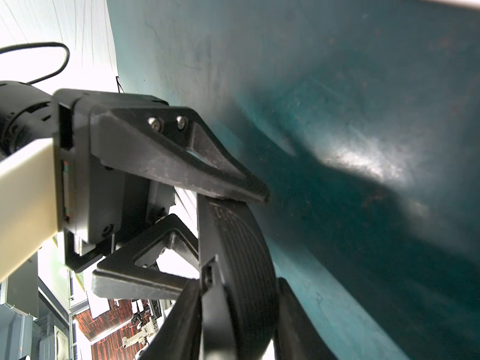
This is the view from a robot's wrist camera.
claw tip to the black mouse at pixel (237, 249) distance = 3.2 cm
